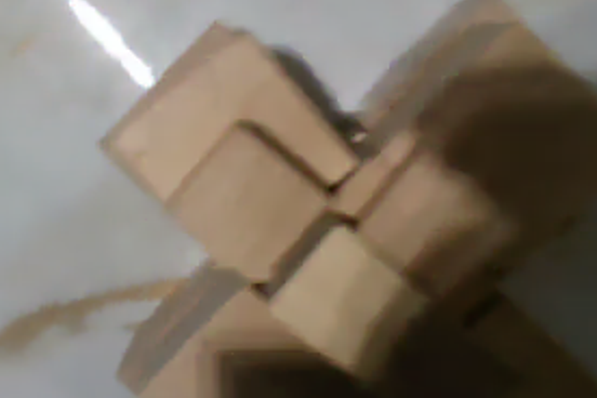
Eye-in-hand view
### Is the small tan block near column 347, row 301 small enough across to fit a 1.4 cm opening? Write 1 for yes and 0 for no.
0

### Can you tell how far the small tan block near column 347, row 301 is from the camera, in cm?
24.5 cm

